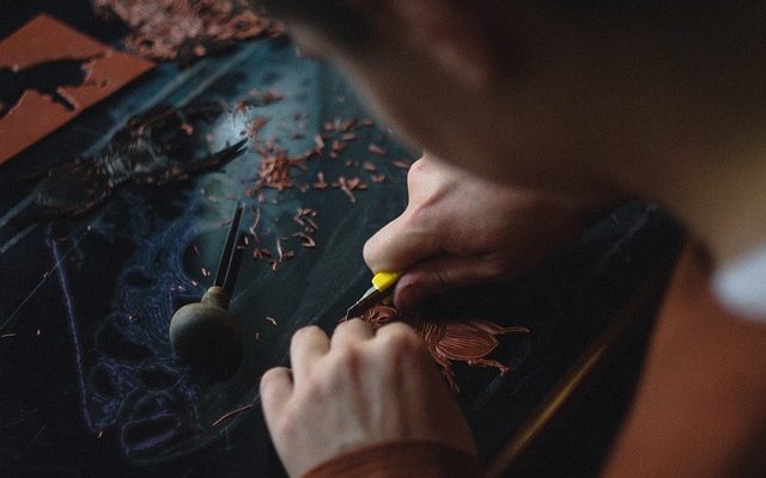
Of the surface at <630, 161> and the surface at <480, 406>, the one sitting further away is the surface at <480, 406>.
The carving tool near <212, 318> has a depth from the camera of 570 mm.
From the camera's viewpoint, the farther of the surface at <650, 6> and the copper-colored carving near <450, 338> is the copper-colored carving near <450, 338>.
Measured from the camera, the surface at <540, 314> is 581 mm away.
